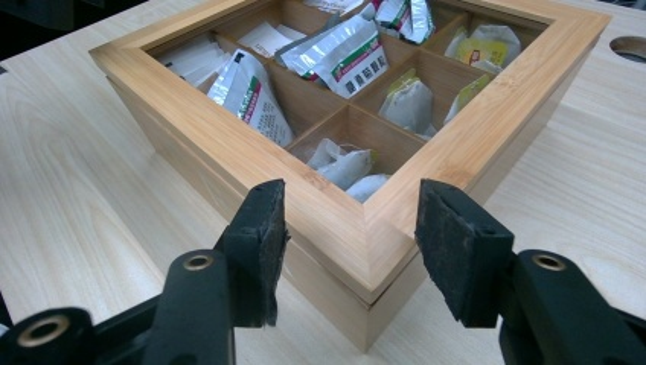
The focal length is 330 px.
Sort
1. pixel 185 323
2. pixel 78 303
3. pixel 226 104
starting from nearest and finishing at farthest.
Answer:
pixel 185 323 → pixel 226 104 → pixel 78 303

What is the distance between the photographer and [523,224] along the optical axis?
0.21 m

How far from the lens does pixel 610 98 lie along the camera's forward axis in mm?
277

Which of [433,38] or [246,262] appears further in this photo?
[433,38]

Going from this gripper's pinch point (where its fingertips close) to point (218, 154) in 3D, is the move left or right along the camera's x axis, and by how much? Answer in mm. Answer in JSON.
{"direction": "left", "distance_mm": 51}

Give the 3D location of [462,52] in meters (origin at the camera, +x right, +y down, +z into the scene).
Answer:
(0.103, -0.096, 0.241)

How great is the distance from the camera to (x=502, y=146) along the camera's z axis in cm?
13.2

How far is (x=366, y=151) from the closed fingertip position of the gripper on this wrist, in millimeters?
69

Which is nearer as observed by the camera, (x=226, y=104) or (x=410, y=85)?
(x=226, y=104)

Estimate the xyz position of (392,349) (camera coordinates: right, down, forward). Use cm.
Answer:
(3.7, 8.7, 17.2)

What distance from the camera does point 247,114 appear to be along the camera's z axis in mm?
184

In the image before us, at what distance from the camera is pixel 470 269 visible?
6.9 centimetres

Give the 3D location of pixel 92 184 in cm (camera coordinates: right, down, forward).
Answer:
(-18.3, 0.1, 26.2)

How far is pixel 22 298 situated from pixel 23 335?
21.6cm

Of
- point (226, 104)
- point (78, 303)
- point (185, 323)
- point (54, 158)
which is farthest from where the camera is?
point (54, 158)

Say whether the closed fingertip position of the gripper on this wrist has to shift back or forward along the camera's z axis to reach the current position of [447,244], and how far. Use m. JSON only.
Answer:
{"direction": "back", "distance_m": 0.034}

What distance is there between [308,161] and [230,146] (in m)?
0.05

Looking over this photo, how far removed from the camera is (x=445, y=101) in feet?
0.71

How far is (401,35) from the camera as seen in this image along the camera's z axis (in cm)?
21.6

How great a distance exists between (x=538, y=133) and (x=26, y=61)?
1.801 ft

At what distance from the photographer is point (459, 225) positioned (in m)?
0.07

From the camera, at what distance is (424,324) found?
0.18 meters

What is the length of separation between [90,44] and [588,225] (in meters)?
0.54

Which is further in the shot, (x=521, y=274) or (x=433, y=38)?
(x=433, y=38)

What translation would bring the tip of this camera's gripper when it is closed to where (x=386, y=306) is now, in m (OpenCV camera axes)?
(0.017, 0.041, 0.020)

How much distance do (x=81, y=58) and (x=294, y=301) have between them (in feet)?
1.30

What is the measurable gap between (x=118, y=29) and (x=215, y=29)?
10.64 inches
